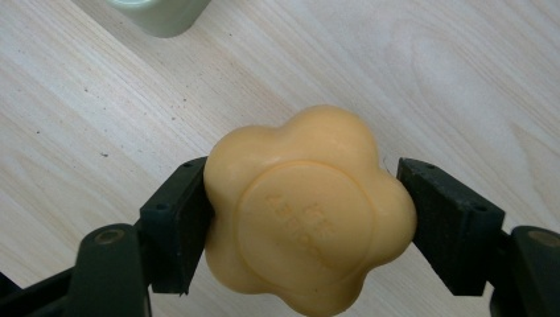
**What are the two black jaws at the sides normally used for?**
They are used for gripping and holding things.

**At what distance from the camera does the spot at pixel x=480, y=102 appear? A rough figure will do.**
Depth: 15 cm.

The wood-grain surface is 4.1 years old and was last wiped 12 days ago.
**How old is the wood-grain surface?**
4.1 years

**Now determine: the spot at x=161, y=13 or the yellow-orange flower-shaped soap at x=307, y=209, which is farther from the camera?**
The spot at x=161, y=13, I'd say.

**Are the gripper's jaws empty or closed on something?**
Closed on something

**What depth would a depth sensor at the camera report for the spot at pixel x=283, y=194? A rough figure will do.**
Looks like 7 cm.

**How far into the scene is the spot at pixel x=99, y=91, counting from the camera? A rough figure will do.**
That's 16 cm.

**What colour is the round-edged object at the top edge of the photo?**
It is pale green.

